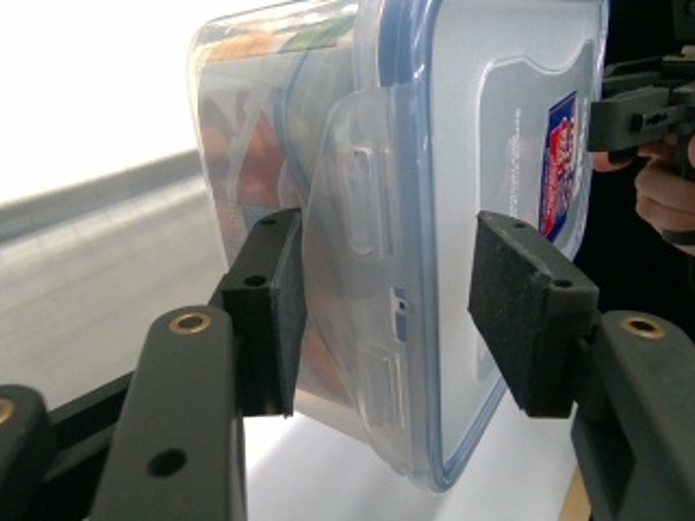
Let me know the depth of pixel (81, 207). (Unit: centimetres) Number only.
37.2
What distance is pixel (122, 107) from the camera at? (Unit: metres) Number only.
0.428
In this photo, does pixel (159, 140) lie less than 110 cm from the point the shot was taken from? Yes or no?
yes
